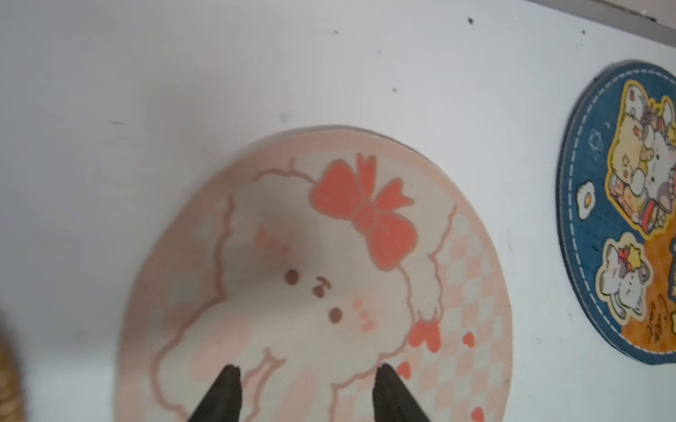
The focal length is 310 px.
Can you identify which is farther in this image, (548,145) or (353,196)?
(548,145)

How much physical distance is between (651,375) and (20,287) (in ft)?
1.087

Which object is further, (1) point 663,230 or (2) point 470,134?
(1) point 663,230

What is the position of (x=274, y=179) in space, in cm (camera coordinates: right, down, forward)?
(-2.7, -1.2, 12.5)

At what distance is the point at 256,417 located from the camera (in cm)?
11.9

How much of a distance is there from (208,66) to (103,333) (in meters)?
0.100

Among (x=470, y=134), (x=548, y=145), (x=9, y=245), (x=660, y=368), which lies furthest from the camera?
(x=660, y=368)

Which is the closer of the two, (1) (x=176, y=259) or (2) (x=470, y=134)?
(1) (x=176, y=259)

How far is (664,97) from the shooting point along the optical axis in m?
0.236

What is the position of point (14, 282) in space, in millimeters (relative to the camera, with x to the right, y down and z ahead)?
(-106, 22, 91)

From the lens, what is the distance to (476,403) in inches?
6.36

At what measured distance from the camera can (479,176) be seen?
0.559ft

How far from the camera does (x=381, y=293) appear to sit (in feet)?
0.469

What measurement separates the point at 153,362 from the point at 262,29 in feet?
0.424

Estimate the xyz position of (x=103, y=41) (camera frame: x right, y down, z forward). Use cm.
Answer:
(-8.6, -5.8, 10.3)

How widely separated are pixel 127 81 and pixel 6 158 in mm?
45

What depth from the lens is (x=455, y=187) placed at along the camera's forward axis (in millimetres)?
162

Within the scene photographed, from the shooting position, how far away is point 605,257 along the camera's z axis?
0.203 meters

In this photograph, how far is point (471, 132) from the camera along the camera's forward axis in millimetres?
170

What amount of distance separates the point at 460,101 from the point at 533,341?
0.415ft

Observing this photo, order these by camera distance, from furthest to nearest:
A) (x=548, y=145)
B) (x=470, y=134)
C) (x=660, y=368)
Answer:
(x=660, y=368), (x=548, y=145), (x=470, y=134)

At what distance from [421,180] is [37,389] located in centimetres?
16.5

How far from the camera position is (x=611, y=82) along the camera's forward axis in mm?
214
